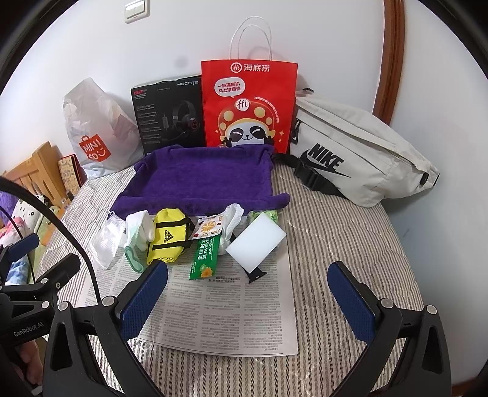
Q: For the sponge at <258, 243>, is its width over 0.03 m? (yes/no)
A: Yes
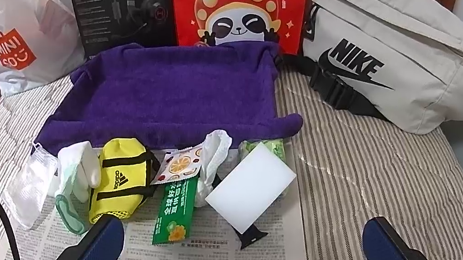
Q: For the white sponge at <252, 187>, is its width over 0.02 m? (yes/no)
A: Yes
